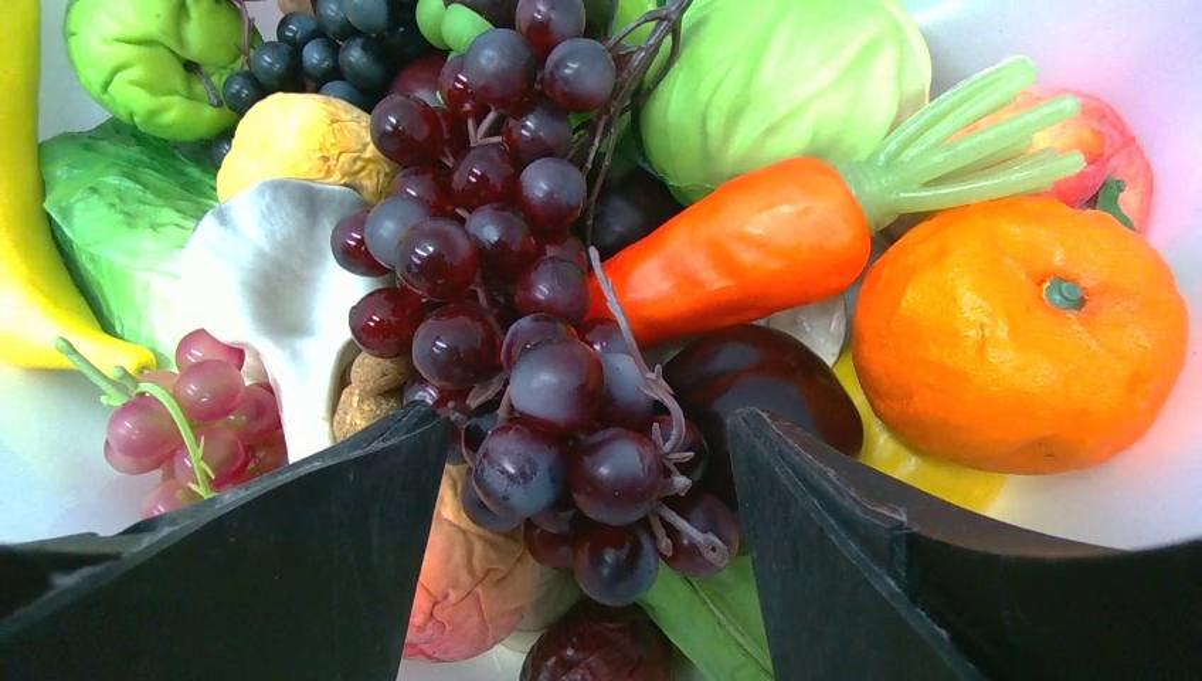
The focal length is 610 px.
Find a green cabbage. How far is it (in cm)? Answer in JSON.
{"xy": [798, 77], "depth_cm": 17.4}
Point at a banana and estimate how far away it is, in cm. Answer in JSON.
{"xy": [43, 305], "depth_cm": 22.1}
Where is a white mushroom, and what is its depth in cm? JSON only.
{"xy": [268, 290], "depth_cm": 18.1}
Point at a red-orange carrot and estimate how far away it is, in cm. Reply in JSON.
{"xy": [761, 251], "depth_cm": 16.7}
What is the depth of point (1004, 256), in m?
0.144
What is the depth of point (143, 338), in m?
0.228
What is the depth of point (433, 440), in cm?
14.2
